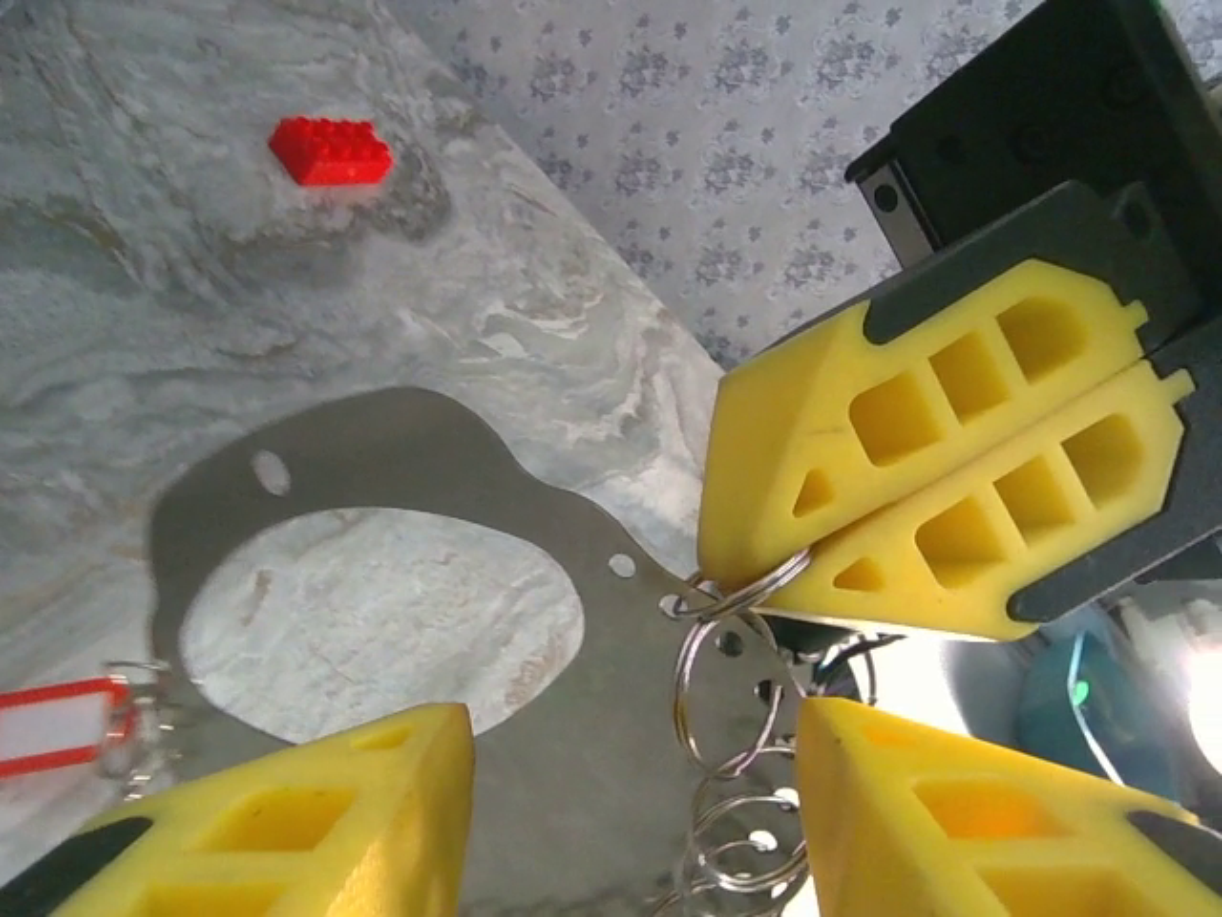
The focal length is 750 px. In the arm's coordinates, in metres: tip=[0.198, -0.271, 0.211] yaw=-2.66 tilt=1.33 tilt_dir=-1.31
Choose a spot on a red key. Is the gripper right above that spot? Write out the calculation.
Red key: at (58, 723)
Spot straight below the gripper: below the image
Error right in the image ~ -0.049 m
Error up in the image ~ 0.059 m
Image right, in the arm's axes = (cos(yaw), sin(yaw)) = (cos(-2.66), sin(-2.66)) = (-0.886, -0.463)
Image up, in the arm's axes = (-sin(yaw), cos(yaw)) = (0.463, -0.886)
Move = error right * image right + error up * image up = -0.049 * (-0.886, -0.463) + 0.059 * (0.463, -0.886) = (0.071, -0.030) m
Target = tip + move = (0.198, -0.271) + (0.071, -0.030) = (0.269, -0.301) m
Length of the move = sqrt(0.071**2 + (-0.030)**2) = 0.077 m
Lined up (within 0.02 m)? 0.077 >= 0.02, so no
